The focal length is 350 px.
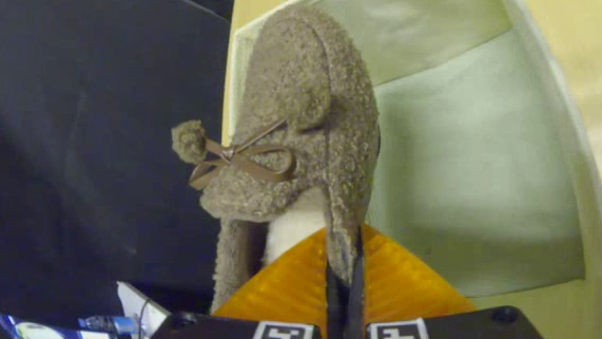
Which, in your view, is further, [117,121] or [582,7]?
[117,121]

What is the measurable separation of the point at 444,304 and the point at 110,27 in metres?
0.940

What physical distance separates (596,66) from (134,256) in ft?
3.316

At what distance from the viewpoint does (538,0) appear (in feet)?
0.762

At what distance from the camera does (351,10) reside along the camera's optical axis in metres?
0.212

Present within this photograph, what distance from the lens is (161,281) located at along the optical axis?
88.1 cm

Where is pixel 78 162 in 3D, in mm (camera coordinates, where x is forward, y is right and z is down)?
(730, -549, 13)

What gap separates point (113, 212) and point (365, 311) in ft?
2.843

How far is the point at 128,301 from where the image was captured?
792mm

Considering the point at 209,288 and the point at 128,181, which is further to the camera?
the point at 209,288

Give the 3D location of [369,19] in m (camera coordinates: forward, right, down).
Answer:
(0.224, 0.048, -0.123)

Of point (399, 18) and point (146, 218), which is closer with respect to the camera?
point (399, 18)

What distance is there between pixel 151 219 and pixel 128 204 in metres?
0.077

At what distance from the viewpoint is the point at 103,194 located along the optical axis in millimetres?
777

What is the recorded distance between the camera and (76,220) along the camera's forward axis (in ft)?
2.403

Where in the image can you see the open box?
(488, 169)

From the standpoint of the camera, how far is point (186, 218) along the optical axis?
914mm

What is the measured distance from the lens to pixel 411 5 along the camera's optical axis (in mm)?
205
